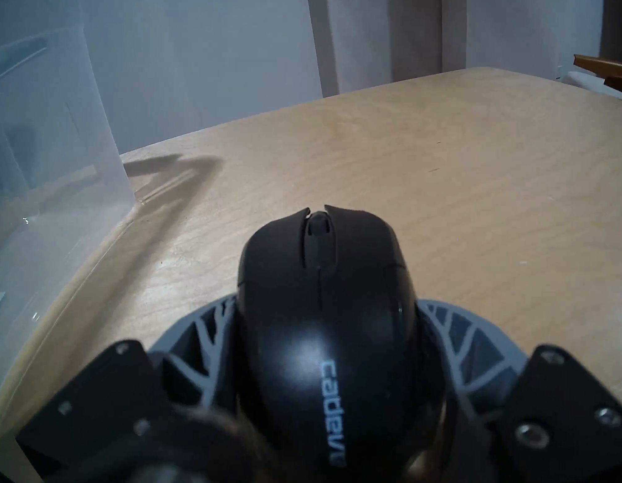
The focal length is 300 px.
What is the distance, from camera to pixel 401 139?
0.853 feet

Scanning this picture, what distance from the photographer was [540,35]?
1414 mm

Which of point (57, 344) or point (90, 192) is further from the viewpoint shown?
point (90, 192)

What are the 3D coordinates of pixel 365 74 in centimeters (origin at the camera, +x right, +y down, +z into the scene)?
(27.3, -85.1, 143.9)

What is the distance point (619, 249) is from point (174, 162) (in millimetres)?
362

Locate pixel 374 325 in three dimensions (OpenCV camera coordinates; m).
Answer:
(0.017, 0.023, 0.081)

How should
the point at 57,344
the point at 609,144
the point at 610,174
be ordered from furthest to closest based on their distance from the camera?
1. the point at 609,144
2. the point at 610,174
3. the point at 57,344

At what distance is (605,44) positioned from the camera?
6.615 ft

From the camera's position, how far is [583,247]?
12.8 cm

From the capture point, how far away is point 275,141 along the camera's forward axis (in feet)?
0.998

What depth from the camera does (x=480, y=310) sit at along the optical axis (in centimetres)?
11.8

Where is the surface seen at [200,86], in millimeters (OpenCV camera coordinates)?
(-419, -571, 1071)

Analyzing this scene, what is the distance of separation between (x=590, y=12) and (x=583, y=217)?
3.392m

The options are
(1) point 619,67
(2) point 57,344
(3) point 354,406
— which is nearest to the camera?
(3) point 354,406

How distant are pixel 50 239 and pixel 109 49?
129.4cm

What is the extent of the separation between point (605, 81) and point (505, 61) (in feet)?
2.363

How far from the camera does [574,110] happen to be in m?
0.257

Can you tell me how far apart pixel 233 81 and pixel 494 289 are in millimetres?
1221

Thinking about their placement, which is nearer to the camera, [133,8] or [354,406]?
[354,406]

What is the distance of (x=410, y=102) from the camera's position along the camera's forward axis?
34.0cm

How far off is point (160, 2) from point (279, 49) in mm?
500

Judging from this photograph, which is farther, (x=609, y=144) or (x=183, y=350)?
(x=609, y=144)

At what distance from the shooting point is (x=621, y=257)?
4.60 inches
